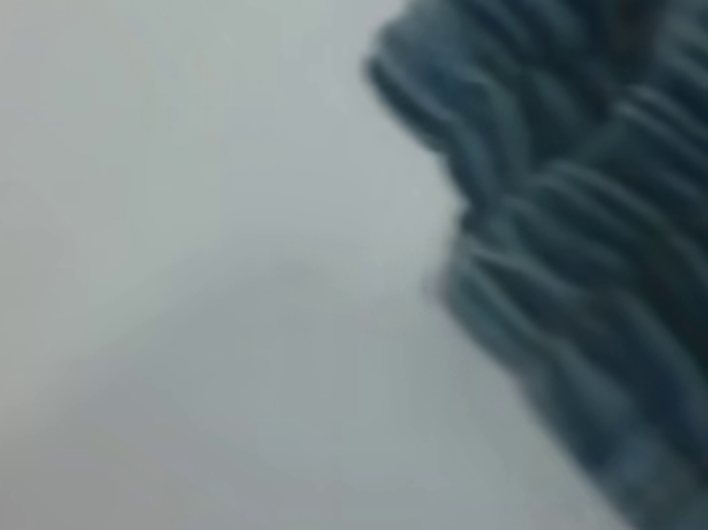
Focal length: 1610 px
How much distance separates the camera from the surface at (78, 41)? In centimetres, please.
35.5
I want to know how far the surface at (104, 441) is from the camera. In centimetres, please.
33.0
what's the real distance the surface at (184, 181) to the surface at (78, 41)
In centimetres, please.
4.9
